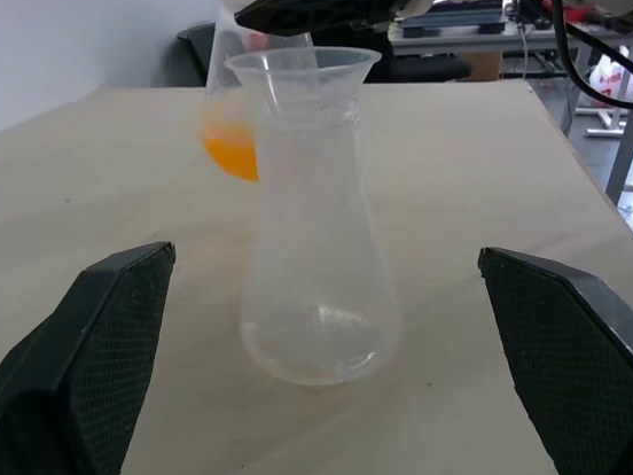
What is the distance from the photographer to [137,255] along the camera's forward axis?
88 millimetres

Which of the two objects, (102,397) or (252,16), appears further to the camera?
(252,16)

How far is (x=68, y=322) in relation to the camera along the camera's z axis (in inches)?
2.47

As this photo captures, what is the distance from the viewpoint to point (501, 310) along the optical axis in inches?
3.79

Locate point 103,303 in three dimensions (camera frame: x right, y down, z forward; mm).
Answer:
(-32, 10, 66)

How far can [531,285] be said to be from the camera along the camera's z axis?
8.4 centimetres

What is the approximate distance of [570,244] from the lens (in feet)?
1.117

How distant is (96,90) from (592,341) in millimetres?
902

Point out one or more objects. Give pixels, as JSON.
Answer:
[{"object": "clear funnel", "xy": [303, 70]}]

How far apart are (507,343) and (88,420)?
3.05 inches

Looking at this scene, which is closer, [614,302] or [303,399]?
[614,302]

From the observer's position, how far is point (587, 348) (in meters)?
0.069

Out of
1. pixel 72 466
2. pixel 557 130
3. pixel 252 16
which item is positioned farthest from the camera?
pixel 557 130

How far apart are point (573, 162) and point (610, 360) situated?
46.7 cm

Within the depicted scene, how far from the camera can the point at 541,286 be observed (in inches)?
3.17

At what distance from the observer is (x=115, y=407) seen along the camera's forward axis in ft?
0.221

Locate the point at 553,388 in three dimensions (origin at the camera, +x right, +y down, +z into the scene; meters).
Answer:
(0.039, 0.025, 0.076)
